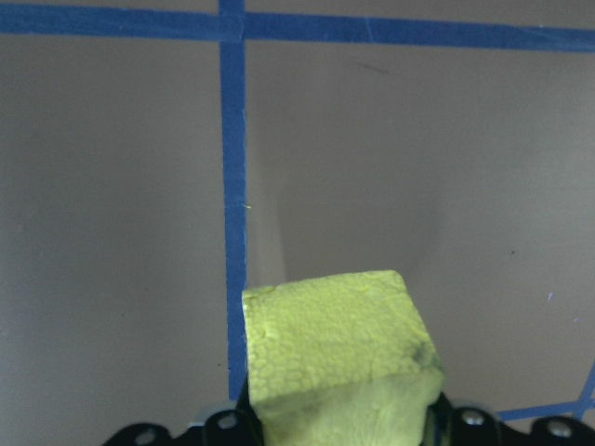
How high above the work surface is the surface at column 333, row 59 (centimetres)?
The surface at column 333, row 59 is 0.0 cm above the work surface.
